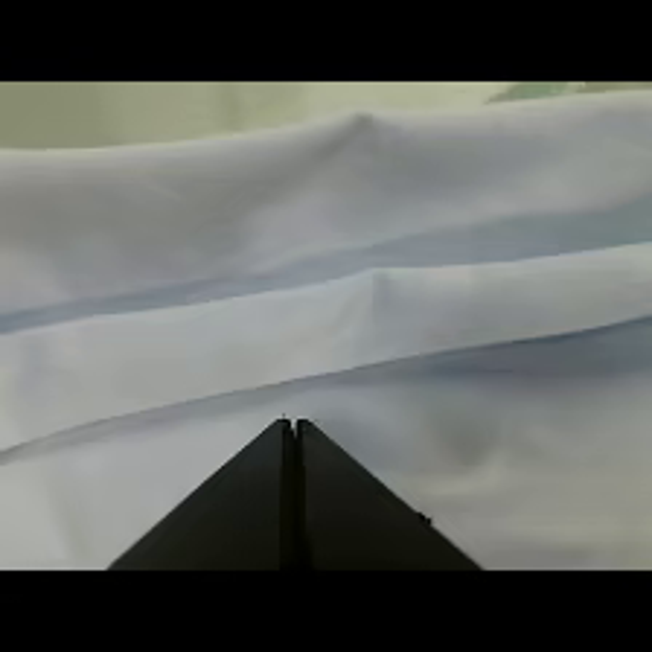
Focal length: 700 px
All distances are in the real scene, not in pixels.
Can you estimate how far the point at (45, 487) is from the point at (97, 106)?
Roughly 4.8 inches

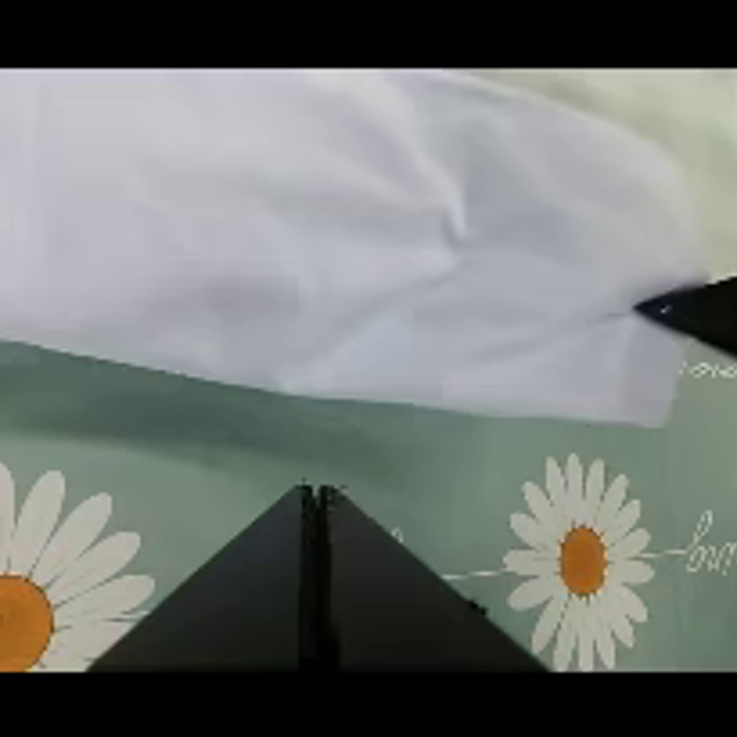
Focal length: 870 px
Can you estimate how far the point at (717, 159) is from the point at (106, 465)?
Roughly 18.9 inches

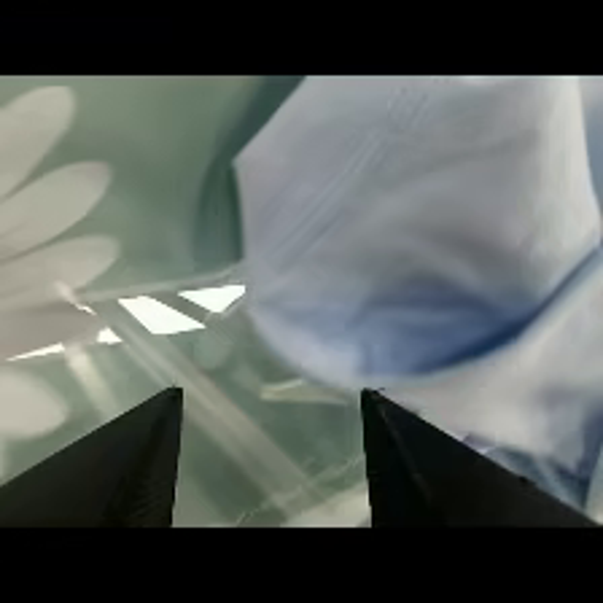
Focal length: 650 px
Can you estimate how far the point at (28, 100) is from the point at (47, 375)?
Roughly 2.8 inches

